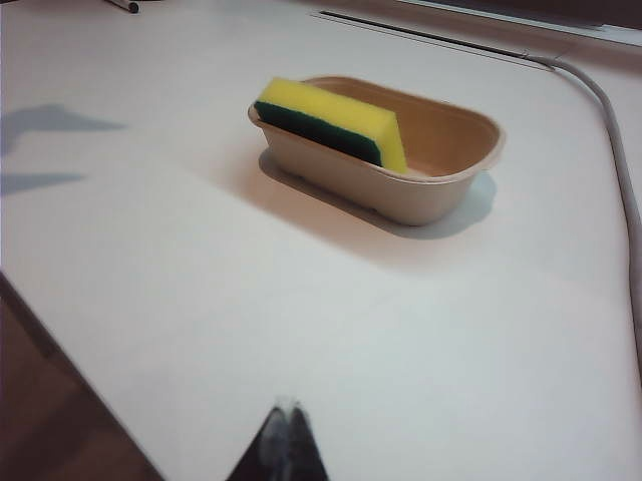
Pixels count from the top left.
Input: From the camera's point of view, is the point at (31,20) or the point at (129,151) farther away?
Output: The point at (31,20) sits farther back.
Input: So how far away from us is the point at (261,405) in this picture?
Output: I'd say 21.5 centimeters.
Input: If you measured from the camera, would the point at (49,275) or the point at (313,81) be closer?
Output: The point at (49,275) is in front.
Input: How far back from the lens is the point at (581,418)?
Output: Estimated at 20.7 centimeters.
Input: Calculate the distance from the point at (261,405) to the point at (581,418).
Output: approx 14.6 centimeters
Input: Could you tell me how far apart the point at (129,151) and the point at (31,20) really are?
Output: I get 53.7 centimeters.
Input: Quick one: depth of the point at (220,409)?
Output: The camera is 21.3 centimeters from the point at (220,409).
